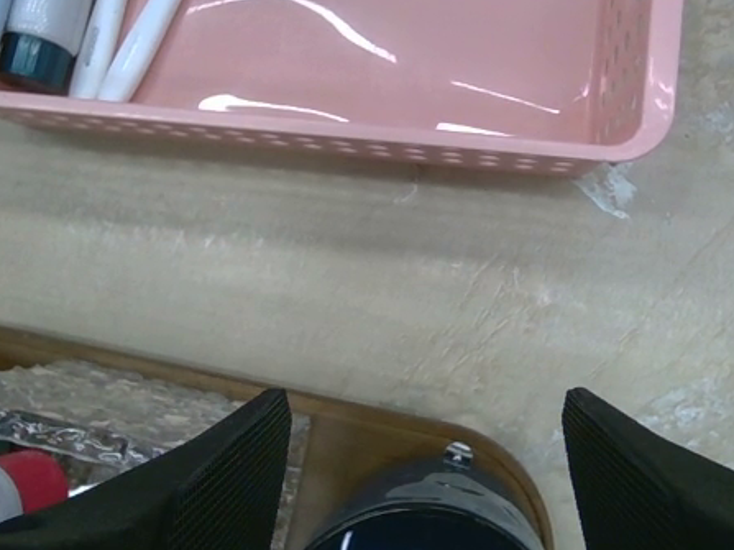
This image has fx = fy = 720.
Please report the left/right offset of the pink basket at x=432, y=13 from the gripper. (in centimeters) 0.3 right
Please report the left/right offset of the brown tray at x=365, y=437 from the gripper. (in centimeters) 2.6 left
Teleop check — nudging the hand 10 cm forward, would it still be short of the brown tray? No.
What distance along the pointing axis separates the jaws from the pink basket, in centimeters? 22.5
